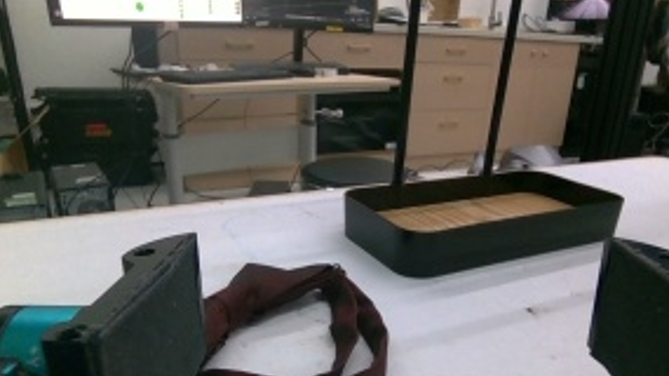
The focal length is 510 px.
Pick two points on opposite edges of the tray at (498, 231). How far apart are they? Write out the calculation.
Actual size ≈ 19.9 cm
Edges: (351, 237), (622, 207)
Size in pixels = √((622 − 351)² + (237 − 207)²) = 273 px
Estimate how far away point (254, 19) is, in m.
1.807
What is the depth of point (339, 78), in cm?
173.1
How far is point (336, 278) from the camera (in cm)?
27.7
